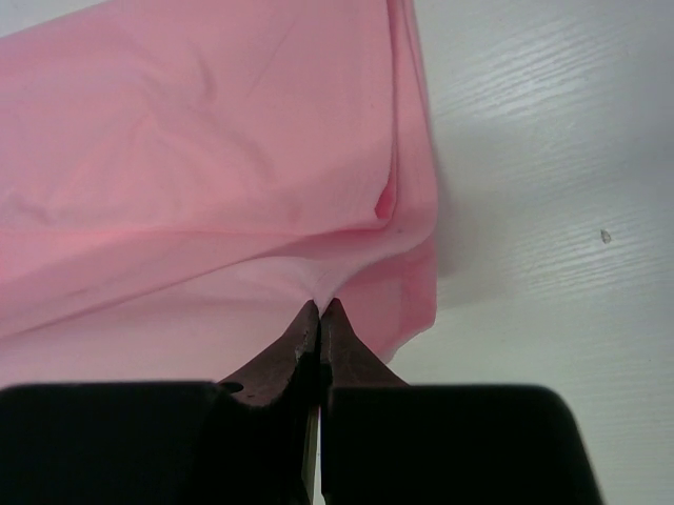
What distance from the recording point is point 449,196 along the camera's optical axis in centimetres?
22.5

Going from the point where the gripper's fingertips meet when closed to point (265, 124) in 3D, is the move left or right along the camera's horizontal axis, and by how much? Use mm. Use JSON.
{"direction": "left", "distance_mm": 38}

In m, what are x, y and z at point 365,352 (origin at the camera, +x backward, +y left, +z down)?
(-0.095, -0.006, 0.022)

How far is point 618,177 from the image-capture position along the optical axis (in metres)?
0.199

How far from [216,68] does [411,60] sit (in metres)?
0.114

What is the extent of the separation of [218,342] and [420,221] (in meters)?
0.172

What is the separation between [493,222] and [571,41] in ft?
0.297

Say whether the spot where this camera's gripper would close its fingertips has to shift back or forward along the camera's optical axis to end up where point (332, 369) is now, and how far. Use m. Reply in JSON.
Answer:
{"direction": "back", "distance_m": 0.065}

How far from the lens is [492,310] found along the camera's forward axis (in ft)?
0.770

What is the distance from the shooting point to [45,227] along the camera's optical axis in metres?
0.313

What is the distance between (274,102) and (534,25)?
138 mm

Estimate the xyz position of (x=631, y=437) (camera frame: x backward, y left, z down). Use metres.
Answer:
(-0.232, -0.165, 0.102)

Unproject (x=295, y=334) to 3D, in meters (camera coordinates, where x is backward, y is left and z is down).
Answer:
(-0.107, 0.011, 0.020)

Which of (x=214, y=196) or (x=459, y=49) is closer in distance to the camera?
(x=459, y=49)

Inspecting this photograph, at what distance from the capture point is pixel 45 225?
312 millimetres

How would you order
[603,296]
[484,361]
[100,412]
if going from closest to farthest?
[100,412]
[603,296]
[484,361]

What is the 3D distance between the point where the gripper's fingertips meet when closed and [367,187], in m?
0.104

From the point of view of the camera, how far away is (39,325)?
0.352 m

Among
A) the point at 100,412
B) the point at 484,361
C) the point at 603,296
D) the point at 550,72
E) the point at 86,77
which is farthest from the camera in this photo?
the point at 86,77

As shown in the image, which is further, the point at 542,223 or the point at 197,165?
the point at 197,165

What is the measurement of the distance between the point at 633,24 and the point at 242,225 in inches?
8.83

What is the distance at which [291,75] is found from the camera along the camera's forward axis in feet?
0.759

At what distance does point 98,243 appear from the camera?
0.304m

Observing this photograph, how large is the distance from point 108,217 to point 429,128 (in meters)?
0.227

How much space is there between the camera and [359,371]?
3.26 inches

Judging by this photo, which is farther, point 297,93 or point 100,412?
point 297,93

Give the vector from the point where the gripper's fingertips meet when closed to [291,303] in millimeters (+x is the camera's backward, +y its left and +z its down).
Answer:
(-122, 26, 12)
